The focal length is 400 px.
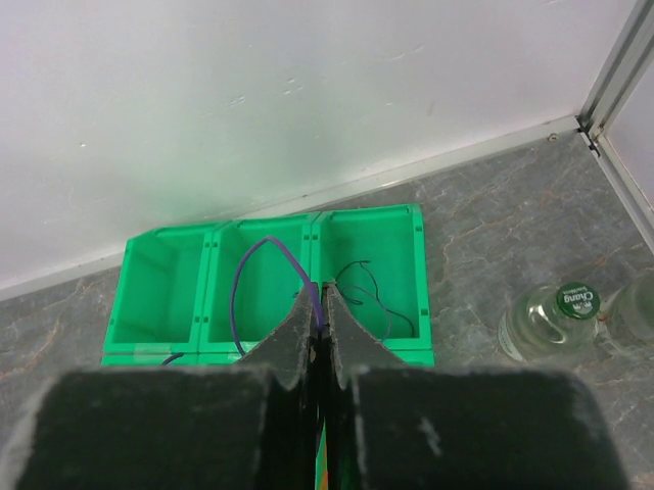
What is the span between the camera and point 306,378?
7.1 centimetres

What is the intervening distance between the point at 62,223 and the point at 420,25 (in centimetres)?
49.8

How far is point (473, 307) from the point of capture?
45.1 cm

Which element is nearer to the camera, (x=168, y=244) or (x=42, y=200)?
(x=42, y=200)

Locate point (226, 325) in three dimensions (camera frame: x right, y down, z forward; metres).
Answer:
(-0.115, 0.092, 0.464)

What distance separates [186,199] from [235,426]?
1.777 feet

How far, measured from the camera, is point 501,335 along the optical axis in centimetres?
38.9

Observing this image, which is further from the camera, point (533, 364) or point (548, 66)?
point (548, 66)

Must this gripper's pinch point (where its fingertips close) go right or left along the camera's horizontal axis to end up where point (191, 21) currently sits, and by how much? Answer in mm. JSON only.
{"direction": "left", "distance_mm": 107}

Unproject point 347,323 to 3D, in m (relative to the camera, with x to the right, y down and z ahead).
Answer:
(0.006, 0.020, 0.105)

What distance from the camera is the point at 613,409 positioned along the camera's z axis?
1.262 feet

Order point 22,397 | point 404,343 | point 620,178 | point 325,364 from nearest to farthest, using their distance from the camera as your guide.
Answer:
point 325,364 < point 404,343 < point 620,178 < point 22,397

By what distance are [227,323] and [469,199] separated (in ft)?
1.094

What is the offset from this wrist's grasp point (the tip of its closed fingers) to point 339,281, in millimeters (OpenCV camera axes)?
(20, 26, 351)

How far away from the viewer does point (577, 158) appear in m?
0.490

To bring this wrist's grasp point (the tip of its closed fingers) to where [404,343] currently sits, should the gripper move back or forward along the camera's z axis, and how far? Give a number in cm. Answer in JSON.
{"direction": "forward", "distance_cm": 22.8}

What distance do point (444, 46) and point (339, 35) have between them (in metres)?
0.110

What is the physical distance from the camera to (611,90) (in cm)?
46.9

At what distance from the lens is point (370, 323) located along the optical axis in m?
0.470

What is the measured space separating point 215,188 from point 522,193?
0.390m

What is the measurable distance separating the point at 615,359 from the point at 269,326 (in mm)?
377

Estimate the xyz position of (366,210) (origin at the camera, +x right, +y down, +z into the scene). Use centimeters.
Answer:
(5.0, -4.2, 48.7)

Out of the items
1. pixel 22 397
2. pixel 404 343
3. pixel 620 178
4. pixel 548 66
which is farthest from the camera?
pixel 22 397

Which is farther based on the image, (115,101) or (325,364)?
(115,101)

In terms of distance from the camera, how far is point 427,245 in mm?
493

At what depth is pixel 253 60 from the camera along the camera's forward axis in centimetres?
36.9

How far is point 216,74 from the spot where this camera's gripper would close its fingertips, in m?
0.304
